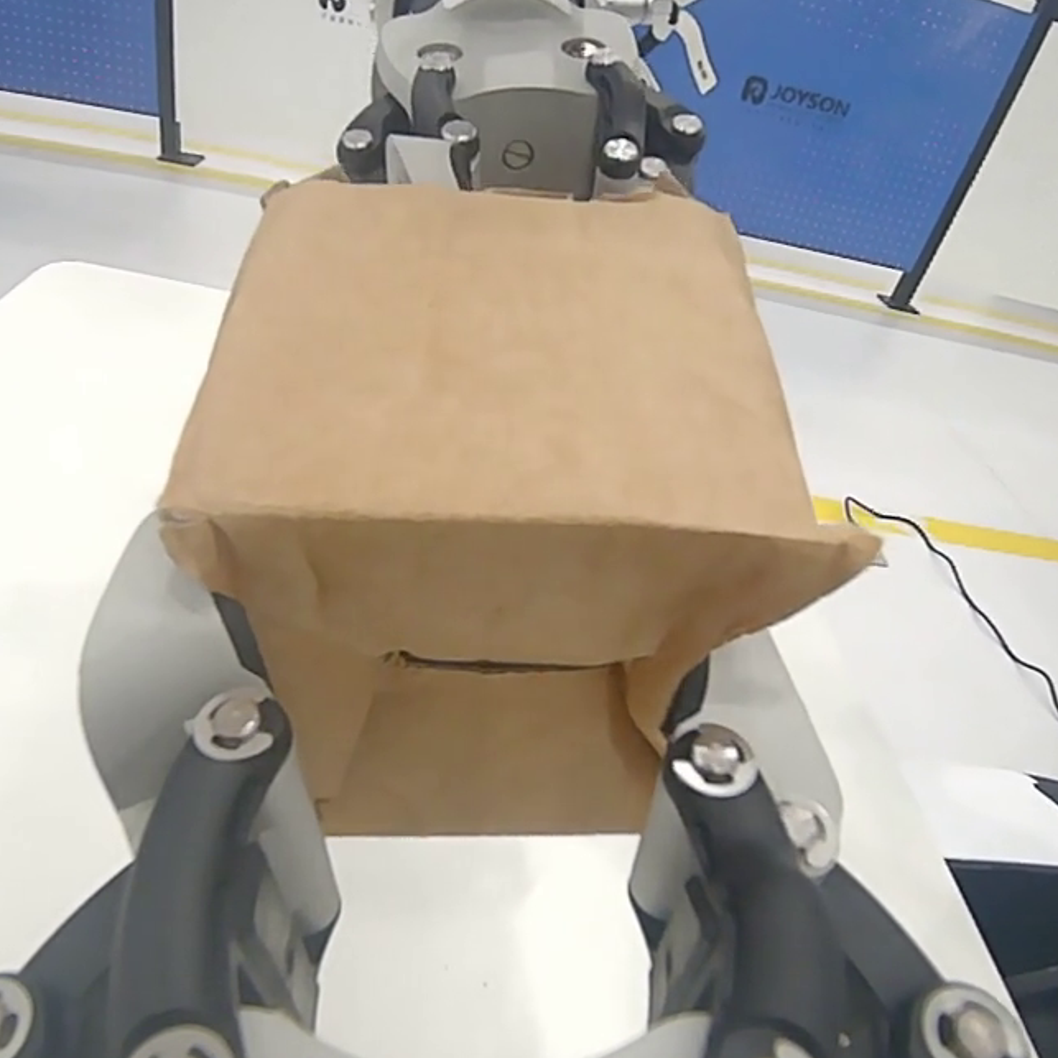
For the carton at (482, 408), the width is 3.0 in.
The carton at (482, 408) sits 4.0 in from the camera.
